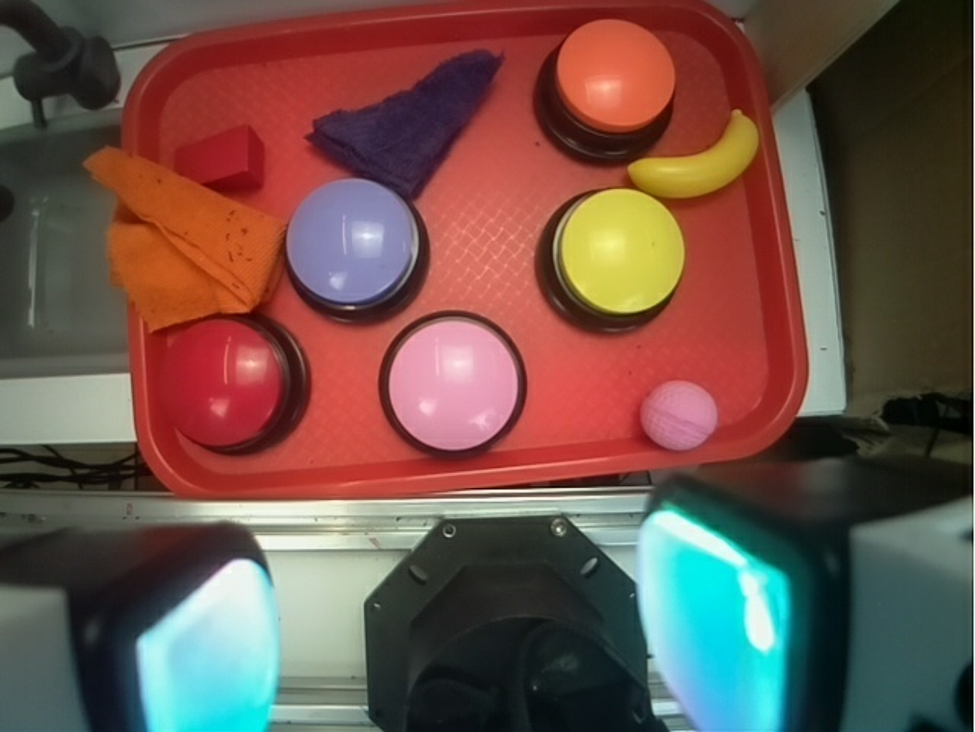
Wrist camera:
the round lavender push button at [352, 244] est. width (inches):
3.0
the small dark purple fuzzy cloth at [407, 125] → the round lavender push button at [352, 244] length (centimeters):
8.5
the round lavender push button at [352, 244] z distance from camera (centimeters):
27.9
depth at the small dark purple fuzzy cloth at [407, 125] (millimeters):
299
